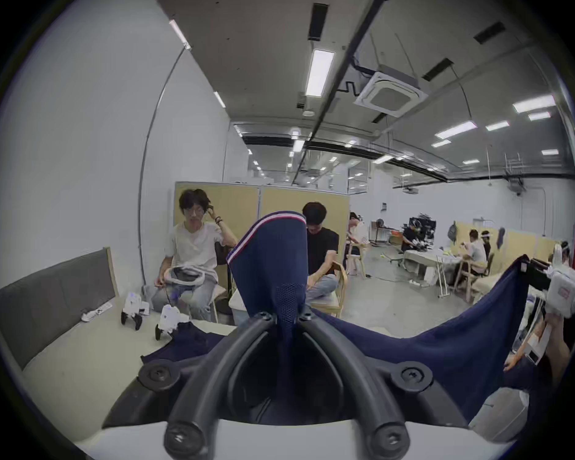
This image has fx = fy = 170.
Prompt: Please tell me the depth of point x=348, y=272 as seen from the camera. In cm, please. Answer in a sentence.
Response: The estimated depth of point x=348, y=272 from the camera is 332.6 centimetres.

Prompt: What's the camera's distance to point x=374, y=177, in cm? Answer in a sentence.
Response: The camera is separated from point x=374, y=177 by 700.2 centimetres.

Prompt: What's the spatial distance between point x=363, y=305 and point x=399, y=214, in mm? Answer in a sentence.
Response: The distance of point x=363, y=305 from point x=399, y=214 is about 6900 millimetres.

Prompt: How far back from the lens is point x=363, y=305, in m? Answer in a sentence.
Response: In this image, the depth of point x=363, y=305 is roughly 2.137 metres.

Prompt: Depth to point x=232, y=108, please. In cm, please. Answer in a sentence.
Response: The estimated depth of point x=232, y=108 from the camera is 570.5 centimetres.

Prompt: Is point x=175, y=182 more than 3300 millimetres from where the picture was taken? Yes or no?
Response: No.

